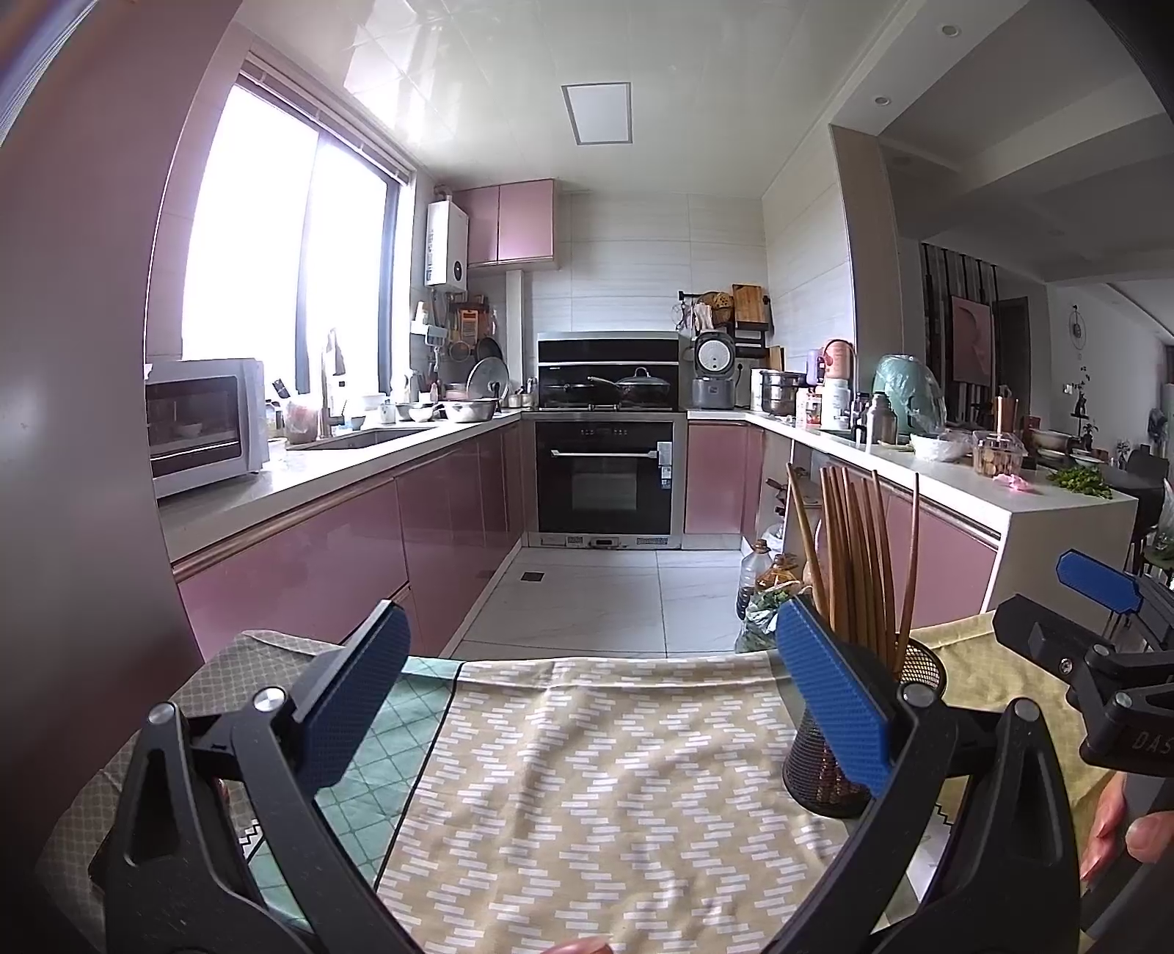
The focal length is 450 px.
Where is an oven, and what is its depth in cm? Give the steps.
Pixel: (609, 468)
Edge pixels: (536, 477), (683, 481)
Apparent size = √((683 − 536)² + (481 − 477)²) = 147 px
Actual size ≈ 81.4 cm
Distance from the camera = focal length × actual size / apparent size = 450 × 81.4 / 147 = 249.2 cm
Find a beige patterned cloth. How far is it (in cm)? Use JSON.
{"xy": [617, 800], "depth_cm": 23.0}
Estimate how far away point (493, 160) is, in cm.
211.7
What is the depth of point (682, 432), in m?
2.38
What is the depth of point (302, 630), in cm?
69.3
